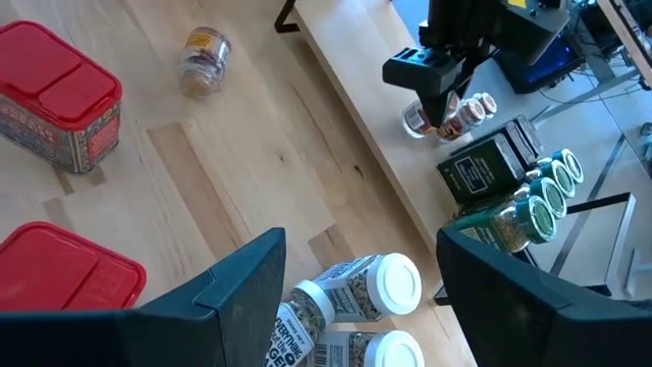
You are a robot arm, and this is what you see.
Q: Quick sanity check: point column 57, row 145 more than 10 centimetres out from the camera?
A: Yes
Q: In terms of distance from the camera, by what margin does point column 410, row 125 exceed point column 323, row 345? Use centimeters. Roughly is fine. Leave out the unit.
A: 15
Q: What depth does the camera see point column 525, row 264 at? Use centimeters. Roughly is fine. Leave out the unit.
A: 8
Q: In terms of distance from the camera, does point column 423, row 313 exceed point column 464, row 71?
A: Yes
